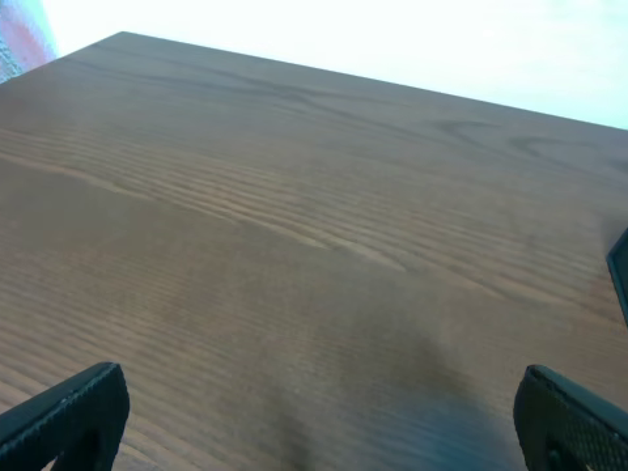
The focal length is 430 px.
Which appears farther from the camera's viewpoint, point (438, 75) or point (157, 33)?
point (157, 33)

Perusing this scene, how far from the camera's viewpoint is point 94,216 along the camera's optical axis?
1.138 ft

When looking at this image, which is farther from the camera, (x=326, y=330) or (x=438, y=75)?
(x=438, y=75)

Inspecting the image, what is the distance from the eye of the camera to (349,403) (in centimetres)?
24.2

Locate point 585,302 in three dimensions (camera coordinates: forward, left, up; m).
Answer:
(0.309, -0.201, -0.050)

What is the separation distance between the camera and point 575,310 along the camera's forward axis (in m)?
0.303

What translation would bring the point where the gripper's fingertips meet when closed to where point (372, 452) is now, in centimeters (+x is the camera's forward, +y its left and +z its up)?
(12.8, -3.1, -8.1)

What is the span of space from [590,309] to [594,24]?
0.373 m

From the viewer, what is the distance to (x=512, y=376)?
0.261m

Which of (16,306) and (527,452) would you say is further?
(16,306)

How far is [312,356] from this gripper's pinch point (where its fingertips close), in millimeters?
173

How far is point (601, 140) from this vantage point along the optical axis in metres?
0.502

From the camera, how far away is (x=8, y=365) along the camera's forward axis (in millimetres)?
246

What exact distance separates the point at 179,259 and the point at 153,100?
27.6 cm

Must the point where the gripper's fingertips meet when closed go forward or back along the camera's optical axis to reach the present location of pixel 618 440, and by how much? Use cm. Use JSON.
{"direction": "back", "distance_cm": 3.2}

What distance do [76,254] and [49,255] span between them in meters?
0.019

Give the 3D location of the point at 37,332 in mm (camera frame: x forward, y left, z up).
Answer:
(264, 172, -61)

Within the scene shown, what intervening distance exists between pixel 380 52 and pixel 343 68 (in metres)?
0.057

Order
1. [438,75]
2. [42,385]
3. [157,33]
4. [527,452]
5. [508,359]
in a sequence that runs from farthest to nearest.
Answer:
[157,33]
[438,75]
[508,359]
[42,385]
[527,452]

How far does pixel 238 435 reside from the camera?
0.226m

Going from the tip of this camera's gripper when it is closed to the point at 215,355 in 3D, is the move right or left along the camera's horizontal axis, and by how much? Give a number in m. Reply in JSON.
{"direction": "left", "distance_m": 0.060}

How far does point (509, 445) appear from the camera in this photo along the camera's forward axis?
0.751 feet

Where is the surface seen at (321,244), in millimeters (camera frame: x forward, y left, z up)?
(340, -6, -7)

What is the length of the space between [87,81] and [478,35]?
494 millimetres

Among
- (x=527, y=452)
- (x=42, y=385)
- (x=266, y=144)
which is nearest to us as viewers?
(x=527, y=452)

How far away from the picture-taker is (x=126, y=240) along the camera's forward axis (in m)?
0.329

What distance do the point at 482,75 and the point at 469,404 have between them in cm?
45.8
